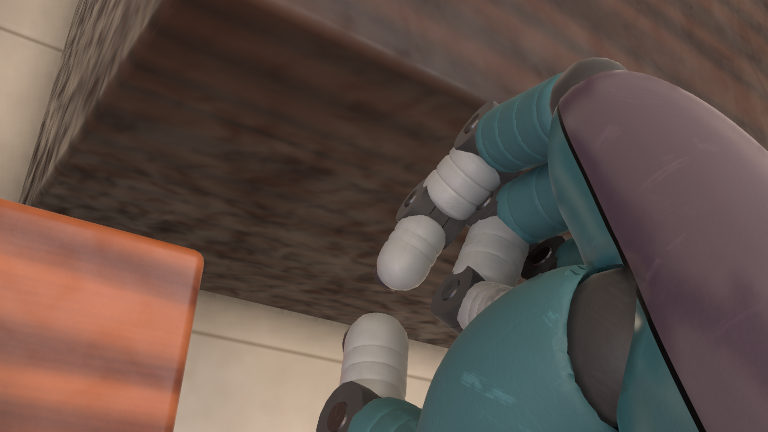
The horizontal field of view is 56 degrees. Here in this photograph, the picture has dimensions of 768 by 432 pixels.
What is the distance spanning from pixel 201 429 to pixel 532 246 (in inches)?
29.08

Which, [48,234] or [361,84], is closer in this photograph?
[48,234]

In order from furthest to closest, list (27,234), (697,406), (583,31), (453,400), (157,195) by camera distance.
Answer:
1. (157,195)
2. (583,31)
3. (27,234)
4. (453,400)
5. (697,406)

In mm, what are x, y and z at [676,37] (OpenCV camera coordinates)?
(244, -149, 601)

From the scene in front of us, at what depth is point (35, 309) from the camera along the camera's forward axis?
0.358m

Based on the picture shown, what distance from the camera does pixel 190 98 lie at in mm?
459

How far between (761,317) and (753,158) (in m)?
0.035

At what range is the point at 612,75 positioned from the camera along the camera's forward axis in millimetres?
129

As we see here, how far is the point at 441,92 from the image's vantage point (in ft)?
1.412

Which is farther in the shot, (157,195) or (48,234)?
(157,195)

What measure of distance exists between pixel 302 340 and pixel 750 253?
0.885 metres

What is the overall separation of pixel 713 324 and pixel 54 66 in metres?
0.905

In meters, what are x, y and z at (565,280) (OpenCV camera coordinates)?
(0.026, 0.009, 0.102)

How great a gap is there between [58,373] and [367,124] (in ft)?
0.767

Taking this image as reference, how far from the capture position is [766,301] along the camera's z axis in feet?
0.265

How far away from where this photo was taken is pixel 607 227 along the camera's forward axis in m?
0.104

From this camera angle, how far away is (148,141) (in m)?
0.519

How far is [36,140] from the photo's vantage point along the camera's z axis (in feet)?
2.694

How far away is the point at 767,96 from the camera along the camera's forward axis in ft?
2.198

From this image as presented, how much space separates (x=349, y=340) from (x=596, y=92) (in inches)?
3.20

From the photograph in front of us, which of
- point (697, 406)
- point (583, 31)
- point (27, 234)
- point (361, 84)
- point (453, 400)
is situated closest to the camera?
point (697, 406)

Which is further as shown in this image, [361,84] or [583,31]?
[583,31]

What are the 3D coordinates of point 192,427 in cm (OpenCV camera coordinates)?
(-22.1, 24.4, 83.2)
